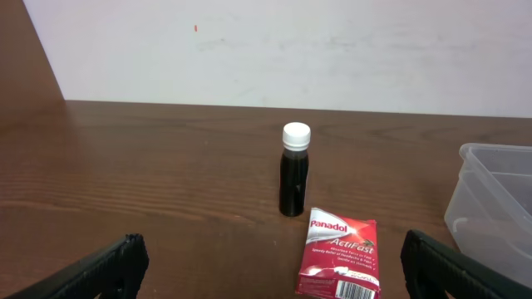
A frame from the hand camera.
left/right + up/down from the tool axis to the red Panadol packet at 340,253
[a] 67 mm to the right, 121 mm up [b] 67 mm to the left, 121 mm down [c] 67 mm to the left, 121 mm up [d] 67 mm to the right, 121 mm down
[d] 67 mm to the right, 121 mm down
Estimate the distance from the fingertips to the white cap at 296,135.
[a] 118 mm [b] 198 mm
[b] 198 mm
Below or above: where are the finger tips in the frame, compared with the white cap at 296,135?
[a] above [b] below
[b] below
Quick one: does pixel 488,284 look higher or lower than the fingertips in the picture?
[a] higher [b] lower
[b] lower
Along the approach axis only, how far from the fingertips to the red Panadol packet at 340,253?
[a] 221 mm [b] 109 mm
[b] 109 mm
